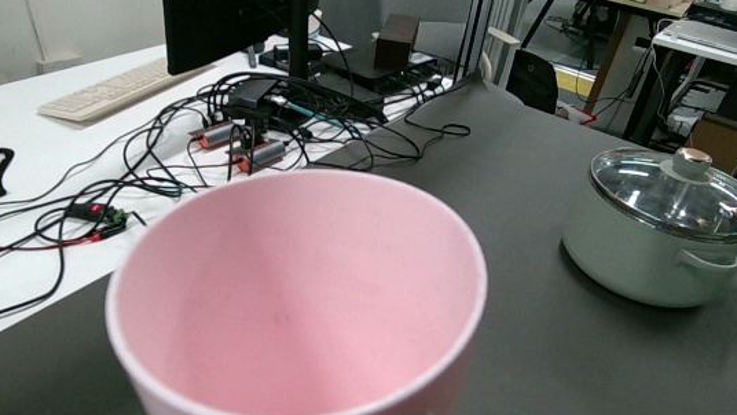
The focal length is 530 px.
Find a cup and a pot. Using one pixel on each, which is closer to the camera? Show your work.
Cup: pixel (301, 367), depth ≈ 16.0 cm
Pot: pixel (666, 230), depth ≈ 65.9 cm
Compare the depths: 16.0 < 65.9
Closer: cup
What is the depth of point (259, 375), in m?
0.153
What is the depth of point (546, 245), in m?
0.848
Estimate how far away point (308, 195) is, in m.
0.129
